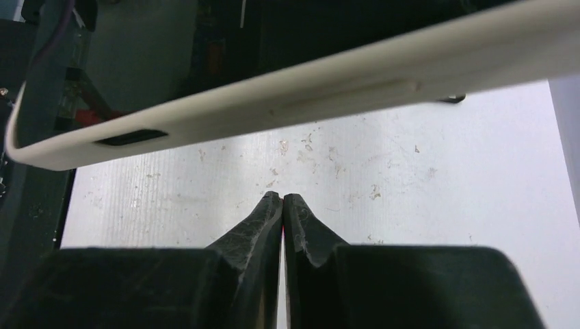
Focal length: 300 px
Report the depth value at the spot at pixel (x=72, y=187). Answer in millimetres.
309 millimetres
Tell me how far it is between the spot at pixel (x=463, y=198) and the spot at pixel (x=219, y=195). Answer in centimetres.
33.8 centimetres
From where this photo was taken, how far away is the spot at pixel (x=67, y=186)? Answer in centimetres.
30.8 centimetres
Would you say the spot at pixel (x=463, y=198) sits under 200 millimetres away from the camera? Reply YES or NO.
NO
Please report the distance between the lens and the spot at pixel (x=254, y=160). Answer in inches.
14.3 inches
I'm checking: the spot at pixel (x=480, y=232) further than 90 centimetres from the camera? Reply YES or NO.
NO
